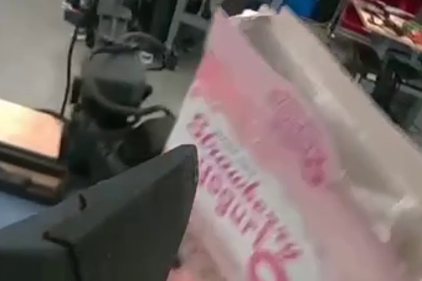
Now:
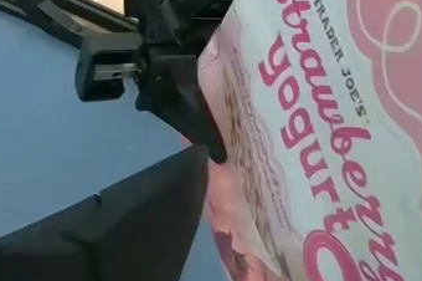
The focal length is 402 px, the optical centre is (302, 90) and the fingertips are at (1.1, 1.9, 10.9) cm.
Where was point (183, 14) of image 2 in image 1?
[129, 162]
